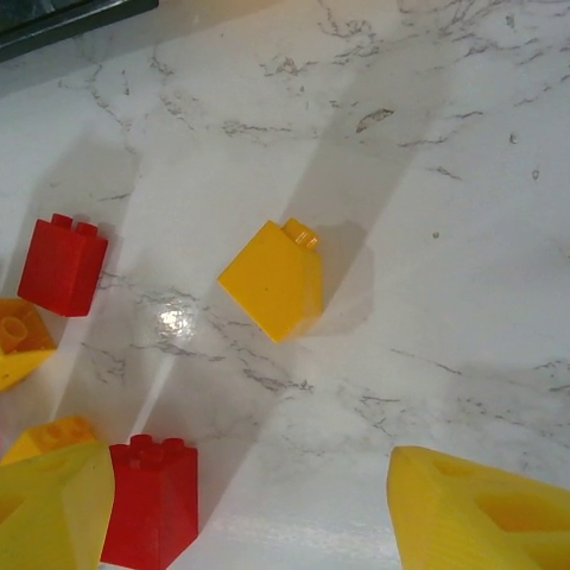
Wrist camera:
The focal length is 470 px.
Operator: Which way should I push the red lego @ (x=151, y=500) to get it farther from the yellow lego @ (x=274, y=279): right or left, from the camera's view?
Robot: left
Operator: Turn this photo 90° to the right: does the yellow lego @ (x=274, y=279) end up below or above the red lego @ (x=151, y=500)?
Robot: below
